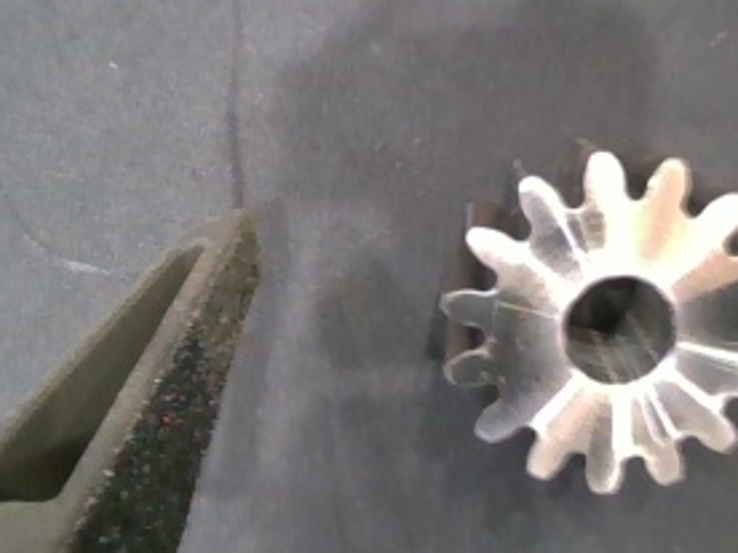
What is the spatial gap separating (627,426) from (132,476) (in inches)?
2.80

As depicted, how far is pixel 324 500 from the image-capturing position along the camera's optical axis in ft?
0.524

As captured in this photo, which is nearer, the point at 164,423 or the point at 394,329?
the point at 164,423

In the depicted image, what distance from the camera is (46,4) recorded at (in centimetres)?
14.6

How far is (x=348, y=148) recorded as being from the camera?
14.5 centimetres

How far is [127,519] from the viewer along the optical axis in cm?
8.7

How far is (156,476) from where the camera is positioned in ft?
0.306

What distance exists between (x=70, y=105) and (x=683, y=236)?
99 millimetres

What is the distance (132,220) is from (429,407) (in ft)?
0.193

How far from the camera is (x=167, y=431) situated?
9.6cm

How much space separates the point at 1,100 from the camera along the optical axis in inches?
5.91

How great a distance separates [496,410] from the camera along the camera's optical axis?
0.429ft

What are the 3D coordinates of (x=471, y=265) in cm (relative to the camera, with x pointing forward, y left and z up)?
(14.7, -1.8, 0.2)

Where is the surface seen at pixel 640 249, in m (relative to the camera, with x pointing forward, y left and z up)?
(0.122, -0.040, 0.004)

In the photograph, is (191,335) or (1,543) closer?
(1,543)

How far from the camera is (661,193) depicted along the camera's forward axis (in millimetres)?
121

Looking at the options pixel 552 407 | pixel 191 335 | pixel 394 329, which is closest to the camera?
pixel 191 335

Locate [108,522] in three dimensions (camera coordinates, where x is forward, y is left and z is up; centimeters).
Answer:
(8.3, 2.3, -2.2)

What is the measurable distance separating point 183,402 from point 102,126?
2.58 inches

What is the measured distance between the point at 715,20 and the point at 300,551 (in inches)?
4.63

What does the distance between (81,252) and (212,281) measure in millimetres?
54

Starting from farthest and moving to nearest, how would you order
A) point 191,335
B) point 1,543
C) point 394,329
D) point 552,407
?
1. point 394,329
2. point 552,407
3. point 191,335
4. point 1,543

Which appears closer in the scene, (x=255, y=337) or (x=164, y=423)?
(x=164, y=423)
